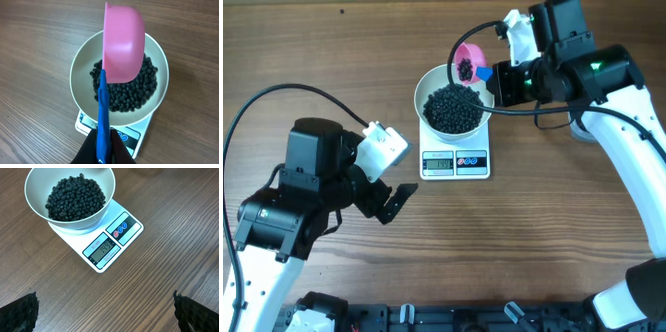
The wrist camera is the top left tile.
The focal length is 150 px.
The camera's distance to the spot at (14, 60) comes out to 18.5 inches.
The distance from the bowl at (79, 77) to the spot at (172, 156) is 9.4 inches.
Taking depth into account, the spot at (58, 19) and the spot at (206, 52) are 15.2 inches apart.
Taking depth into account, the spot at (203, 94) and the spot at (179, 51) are 3.8 inches apart.
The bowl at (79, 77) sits 11.5 inches from the camera.
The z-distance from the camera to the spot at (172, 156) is 11.7 inches.
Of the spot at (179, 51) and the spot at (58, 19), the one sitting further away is the spot at (58, 19).
